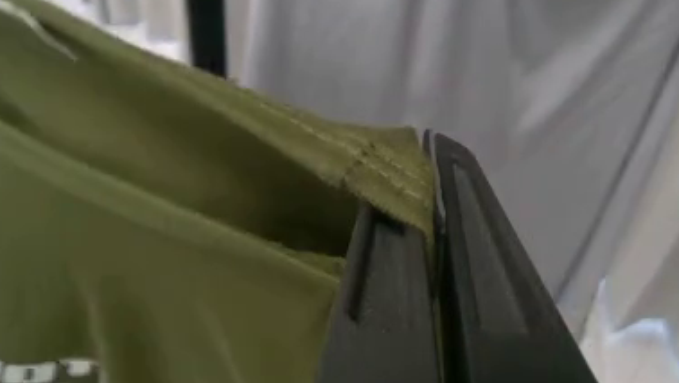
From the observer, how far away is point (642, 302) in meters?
1.110

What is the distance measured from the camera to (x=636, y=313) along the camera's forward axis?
1.138m

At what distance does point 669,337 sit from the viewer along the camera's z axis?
1.152m

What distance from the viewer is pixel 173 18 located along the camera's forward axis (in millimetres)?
1674

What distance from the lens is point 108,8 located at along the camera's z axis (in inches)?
72.24
